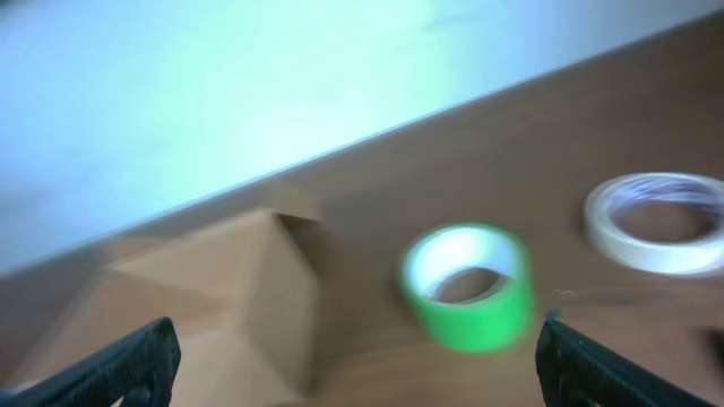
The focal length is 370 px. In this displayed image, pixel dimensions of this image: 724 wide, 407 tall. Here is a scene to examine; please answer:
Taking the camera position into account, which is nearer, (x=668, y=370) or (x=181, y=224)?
(x=668, y=370)

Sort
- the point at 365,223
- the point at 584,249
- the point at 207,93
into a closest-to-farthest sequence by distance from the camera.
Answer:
the point at 584,249 → the point at 365,223 → the point at 207,93

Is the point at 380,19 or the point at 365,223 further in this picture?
the point at 380,19

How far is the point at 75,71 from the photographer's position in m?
0.57

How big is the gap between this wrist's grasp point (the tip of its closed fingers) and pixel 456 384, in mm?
201

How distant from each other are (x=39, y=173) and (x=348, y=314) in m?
0.68

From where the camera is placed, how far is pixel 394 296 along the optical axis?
0.34 meters

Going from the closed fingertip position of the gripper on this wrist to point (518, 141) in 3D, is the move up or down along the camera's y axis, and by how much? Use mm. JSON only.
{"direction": "up", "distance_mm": 112}

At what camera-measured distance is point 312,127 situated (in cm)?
62.8

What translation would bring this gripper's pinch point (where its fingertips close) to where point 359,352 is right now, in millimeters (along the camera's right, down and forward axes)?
(1, 92, 216)

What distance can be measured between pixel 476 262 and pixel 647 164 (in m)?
0.20

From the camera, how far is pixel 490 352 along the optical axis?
0.879 ft

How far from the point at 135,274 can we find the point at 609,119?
0.56 m

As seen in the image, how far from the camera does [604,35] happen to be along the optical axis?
551mm

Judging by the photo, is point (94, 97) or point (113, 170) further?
point (113, 170)

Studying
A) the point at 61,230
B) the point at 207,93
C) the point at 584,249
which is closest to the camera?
the point at 584,249

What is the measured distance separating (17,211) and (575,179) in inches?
37.78

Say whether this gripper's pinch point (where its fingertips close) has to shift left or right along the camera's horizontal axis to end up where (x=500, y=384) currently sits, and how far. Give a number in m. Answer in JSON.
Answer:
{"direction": "right", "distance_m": 0.097}

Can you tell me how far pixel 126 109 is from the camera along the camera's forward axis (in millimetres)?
602

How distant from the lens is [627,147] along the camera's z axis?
38.2 centimetres

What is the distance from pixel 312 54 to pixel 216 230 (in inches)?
12.93

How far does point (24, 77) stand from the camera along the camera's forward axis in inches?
22.46

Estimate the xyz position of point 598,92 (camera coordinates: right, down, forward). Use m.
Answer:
(0.320, -0.147, 0.484)

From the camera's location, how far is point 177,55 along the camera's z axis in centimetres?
55.6

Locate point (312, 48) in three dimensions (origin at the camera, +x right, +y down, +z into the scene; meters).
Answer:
(-0.069, -0.234, 0.555)

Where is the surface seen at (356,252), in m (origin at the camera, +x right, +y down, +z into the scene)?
(-0.002, 0.057, 0.414)

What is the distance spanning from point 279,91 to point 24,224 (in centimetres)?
61.1
